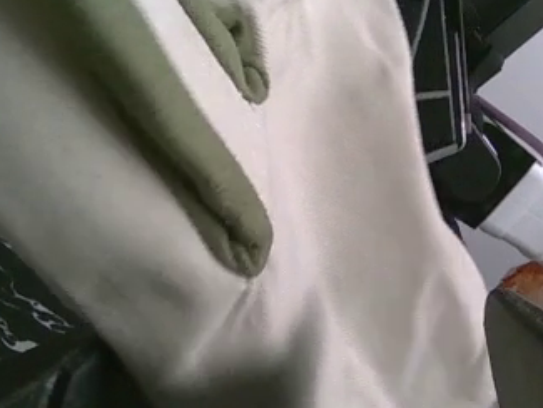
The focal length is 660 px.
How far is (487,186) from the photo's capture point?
0.362m

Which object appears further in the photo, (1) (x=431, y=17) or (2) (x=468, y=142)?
(2) (x=468, y=142)

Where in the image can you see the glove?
[192,97]

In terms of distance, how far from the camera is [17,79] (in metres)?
0.091

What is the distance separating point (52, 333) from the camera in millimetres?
658

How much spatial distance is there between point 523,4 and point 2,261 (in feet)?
1.843

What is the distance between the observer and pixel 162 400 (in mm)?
115

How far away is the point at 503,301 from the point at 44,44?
0.326 feet

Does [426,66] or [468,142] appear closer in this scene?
[426,66]

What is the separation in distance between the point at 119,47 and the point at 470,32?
11.30 inches

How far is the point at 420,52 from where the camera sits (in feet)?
0.843

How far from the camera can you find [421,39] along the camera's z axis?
25.7cm

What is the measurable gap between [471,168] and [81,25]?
0.296 metres

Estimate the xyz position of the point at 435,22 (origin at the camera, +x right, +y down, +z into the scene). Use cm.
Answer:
(6.5, -7.2, 25.6)

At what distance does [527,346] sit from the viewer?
0.116m

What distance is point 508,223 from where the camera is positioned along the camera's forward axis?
39.5 centimetres

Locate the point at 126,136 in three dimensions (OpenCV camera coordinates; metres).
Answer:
(-0.021, -0.010, 0.099)
